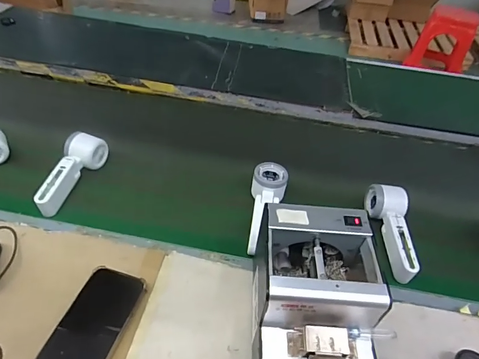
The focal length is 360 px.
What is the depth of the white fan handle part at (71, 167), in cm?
60.5
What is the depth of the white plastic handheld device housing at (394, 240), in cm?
57.0
